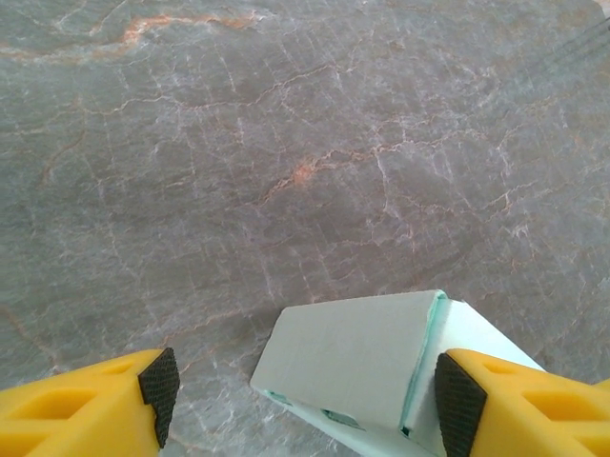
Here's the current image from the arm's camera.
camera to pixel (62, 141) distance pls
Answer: Around 6.3 in.
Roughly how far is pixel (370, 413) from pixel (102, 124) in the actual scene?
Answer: roughly 6.4 in
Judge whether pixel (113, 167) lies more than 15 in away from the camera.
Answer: no
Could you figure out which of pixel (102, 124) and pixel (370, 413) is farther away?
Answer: Pixel (102, 124) is the more distant one.
